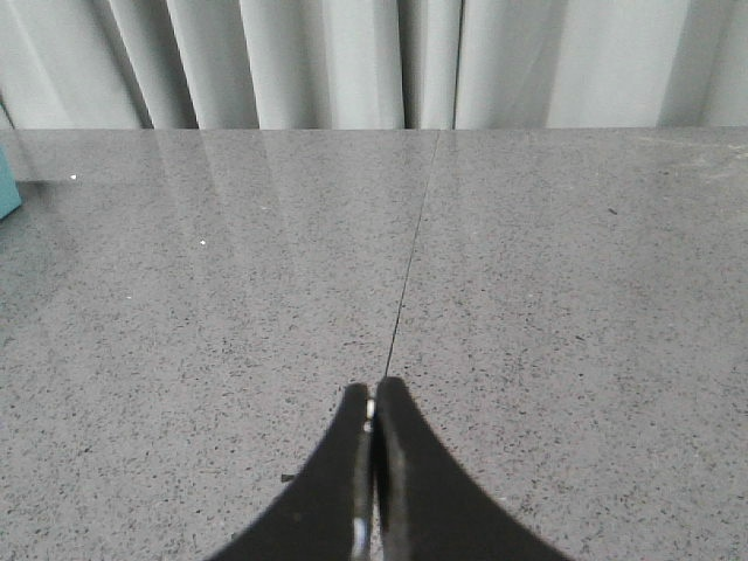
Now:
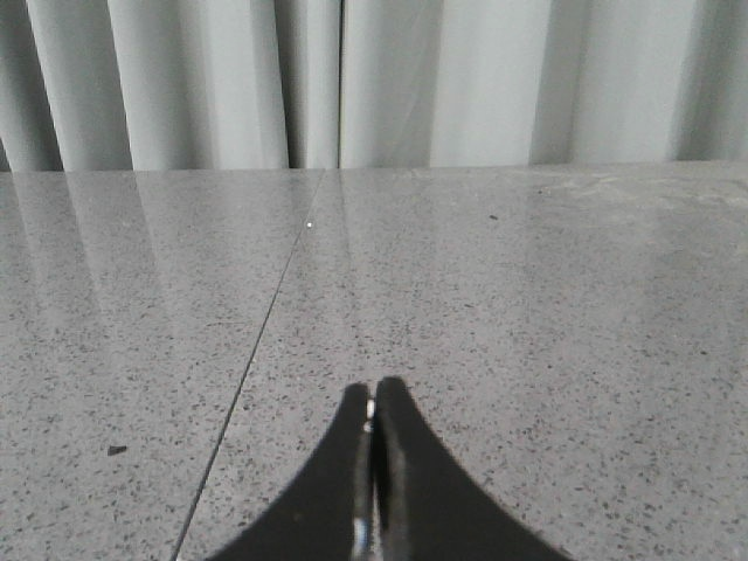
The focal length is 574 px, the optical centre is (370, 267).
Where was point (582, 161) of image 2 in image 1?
[718, 124]
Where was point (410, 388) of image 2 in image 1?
[521, 437]
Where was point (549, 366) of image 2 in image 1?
[652, 423]
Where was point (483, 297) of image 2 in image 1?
[594, 327]
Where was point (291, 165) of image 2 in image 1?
[406, 124]
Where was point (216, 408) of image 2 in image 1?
hidden
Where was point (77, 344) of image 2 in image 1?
[242, 357]
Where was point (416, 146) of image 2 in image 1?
[536, 104]
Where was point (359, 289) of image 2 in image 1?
[475, 307]
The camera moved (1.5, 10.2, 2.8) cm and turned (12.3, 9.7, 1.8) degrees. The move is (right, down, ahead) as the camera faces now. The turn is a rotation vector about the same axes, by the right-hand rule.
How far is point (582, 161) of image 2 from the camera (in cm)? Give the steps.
Same point in image 1: (718, 124)
Lens distortion: small
Corrected for the turn = (718, 124) rotated by (-12.3, -9.7, -1.8) degrees = (586, 248)
Parallax in y = 248 − 161 = 87 px
Pixels from centre = 248 − 267 = -19 px
Depth = (focal length × move down − pixels from centre × move ahead) / parallax = (574 × 10.2 − (-19) × 2.8) / 87 = (5854.8 − (-53.2)) / 87 = 5908 / 87 = 67.9 cm
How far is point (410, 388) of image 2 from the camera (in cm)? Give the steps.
Same point in image 1: (521, 437)
Lens distortion: small
Corrected for the turn = (521, 437) rotated by (-12.3, -9.7, -1.8) degrees = (437, 571)
Parallax in y = 571 − 388 = 183 px
Pixels from centre = 571 − 267 = 304 px
Depth = (focal length × move down − pixels from centre × move ahead) / parallax = (574 × 10.2 − 304 × 2.8) / 183 = (5854.8 − 851.2) / 183 = 5003.6 / 183 = 27.3 cm
